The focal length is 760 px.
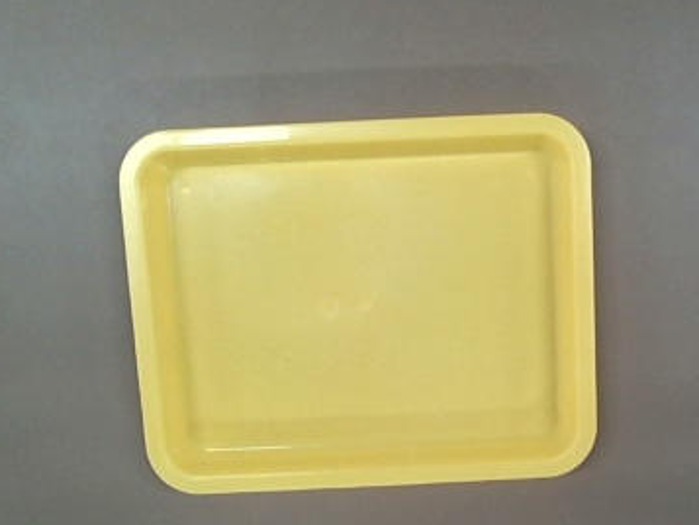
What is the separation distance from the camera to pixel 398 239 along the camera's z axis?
0.571 meters

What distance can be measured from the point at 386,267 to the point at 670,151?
228mm

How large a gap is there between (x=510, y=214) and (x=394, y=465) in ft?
0.678

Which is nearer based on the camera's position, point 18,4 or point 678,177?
point 678,177

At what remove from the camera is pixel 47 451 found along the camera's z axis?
2.016ft

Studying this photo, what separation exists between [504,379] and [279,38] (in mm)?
301

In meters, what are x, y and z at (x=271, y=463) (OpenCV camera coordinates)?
(-0.059, 0.154, 0.581)

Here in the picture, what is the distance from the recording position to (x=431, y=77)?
562 millimetres

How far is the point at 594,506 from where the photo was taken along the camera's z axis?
0.563 metres

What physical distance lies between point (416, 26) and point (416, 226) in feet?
0.471

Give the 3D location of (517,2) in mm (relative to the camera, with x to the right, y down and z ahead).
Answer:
(122, -187, 552)

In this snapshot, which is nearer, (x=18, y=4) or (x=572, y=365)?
(x=572, y=365)

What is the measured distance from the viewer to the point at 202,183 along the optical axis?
587 mm

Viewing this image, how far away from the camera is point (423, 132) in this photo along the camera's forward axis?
53.7 cm

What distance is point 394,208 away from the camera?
570 mm

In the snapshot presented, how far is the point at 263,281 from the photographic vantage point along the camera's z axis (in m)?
0.586

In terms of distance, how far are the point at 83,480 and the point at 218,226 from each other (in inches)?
9.00

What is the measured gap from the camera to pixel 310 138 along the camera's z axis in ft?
1.800

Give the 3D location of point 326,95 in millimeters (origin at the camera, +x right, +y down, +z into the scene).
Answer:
(-15, -121, 573)

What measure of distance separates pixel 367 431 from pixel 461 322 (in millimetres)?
112

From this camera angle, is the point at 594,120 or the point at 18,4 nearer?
the point at 594,120
